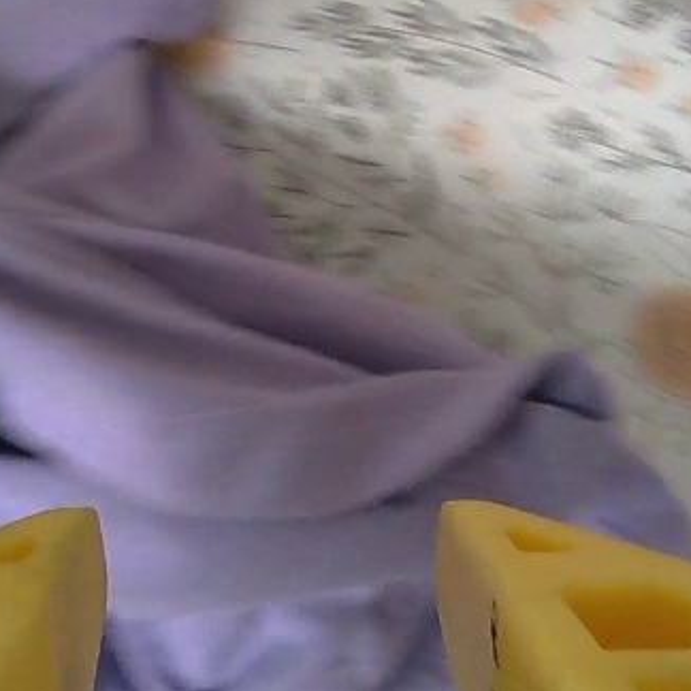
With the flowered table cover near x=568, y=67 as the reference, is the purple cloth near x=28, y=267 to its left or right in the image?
left
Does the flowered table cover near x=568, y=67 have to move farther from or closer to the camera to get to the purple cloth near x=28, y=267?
closer
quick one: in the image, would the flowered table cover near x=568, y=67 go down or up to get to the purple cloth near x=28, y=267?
down
